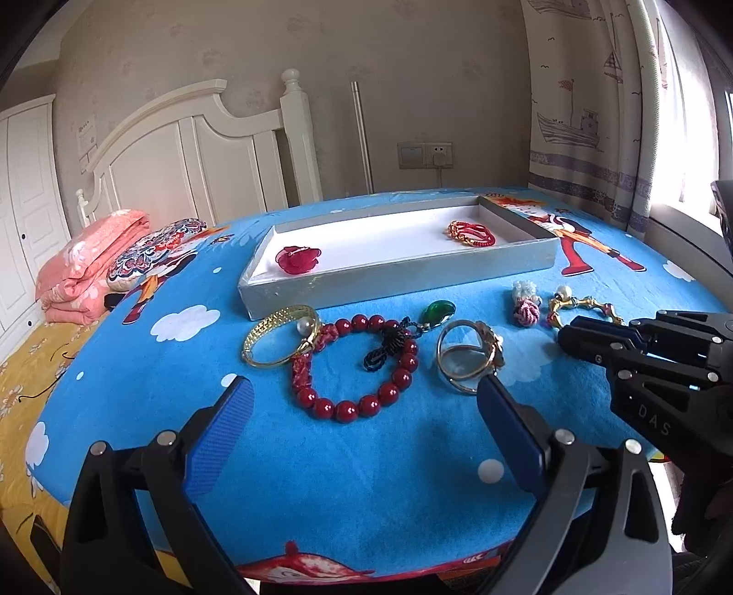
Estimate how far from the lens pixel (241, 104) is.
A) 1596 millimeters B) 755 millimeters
B) 755 millimeters
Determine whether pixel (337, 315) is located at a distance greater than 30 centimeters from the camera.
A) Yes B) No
B) No
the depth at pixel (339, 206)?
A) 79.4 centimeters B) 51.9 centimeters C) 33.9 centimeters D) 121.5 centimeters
B) 51.9 centimeters
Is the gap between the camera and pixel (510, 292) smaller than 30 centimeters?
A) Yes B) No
A) Yes
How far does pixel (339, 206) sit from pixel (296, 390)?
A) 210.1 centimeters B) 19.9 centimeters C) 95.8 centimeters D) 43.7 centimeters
D) 43.7 centimeters
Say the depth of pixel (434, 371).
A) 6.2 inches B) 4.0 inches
A) 6.2 inches
